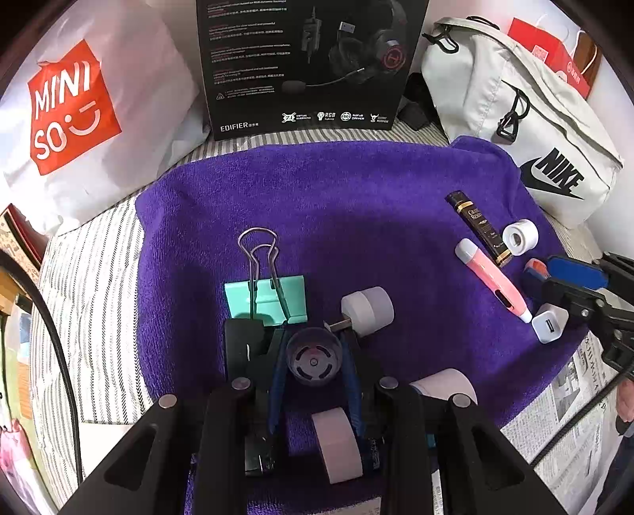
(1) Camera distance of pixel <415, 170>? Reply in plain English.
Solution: Looking through the camera, pixel <415, 170> is about 0.184 meters away.
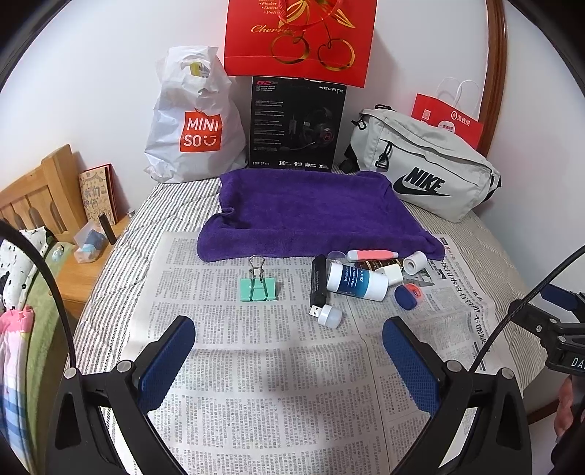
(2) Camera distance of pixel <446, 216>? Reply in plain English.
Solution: Looking through the camera, pixel <446, 216> is about 0.450 meters away.
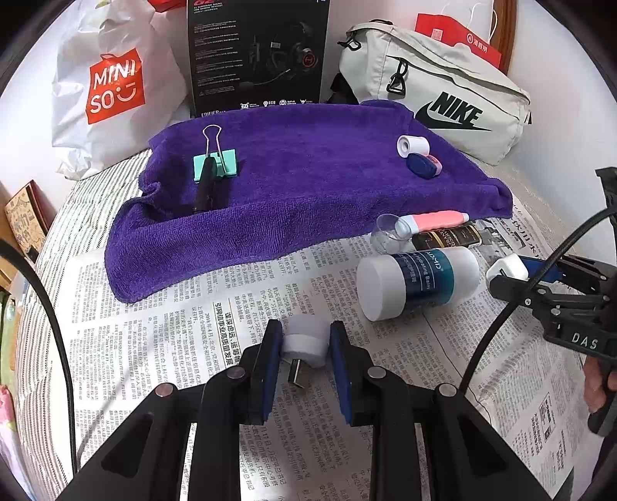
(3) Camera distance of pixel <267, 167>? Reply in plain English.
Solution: Looking through the camera, pixel <267, 167> is about 0.213 meters away.
